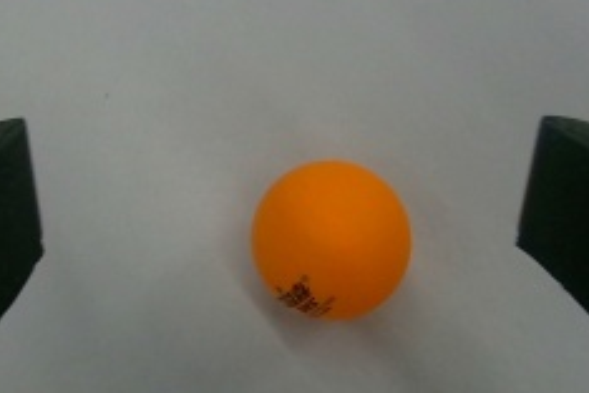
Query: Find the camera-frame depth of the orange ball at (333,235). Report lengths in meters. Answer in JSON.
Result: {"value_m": 0.124}
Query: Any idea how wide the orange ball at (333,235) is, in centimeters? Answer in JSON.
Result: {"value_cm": 3.7}
